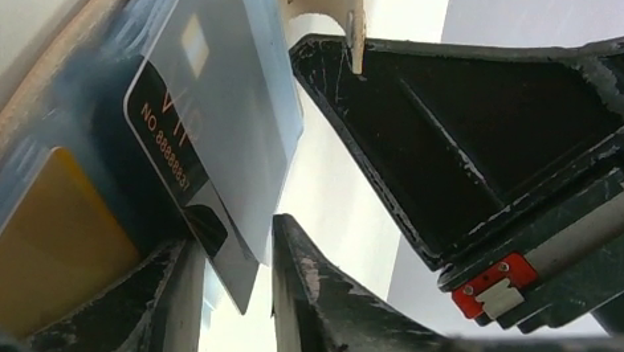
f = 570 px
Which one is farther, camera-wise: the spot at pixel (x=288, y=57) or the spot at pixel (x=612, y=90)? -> the spot at pixel (x=288, y=57)
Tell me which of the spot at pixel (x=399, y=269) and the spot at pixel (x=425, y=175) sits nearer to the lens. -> the spot at pixel (x=425, y=175)
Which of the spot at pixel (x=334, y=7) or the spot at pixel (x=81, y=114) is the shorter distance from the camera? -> the spot at pixel (x=81, y=114)
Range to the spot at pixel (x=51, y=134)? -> 9.2 cm
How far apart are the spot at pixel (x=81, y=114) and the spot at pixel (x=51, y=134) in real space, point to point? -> 0.8 cm
